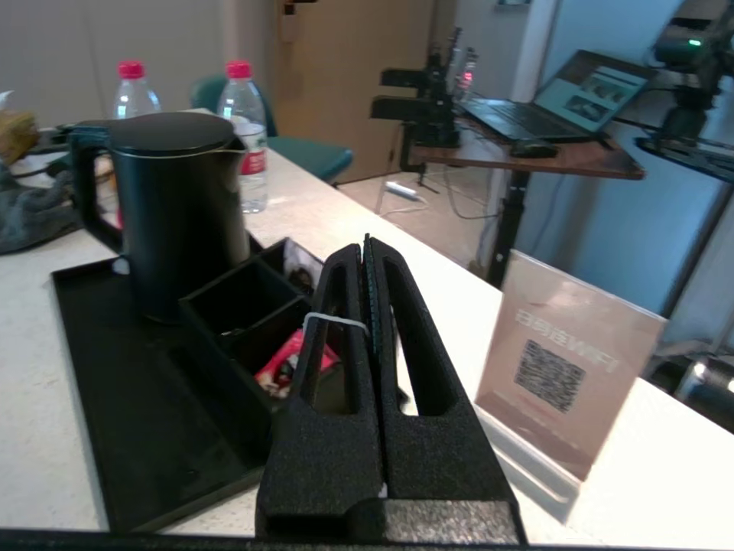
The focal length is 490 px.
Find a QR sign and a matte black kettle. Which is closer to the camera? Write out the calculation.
QR sign: at (547, 376), depth ≈ 35.0 cm
Matte black kettle: at (177, 150), depth ≈ 43.0 cm
Compare the depths: 35.0 < 43.0
Answer: QR sign
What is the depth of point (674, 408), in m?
0.422
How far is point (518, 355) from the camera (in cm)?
36.5
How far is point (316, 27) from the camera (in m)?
2.285
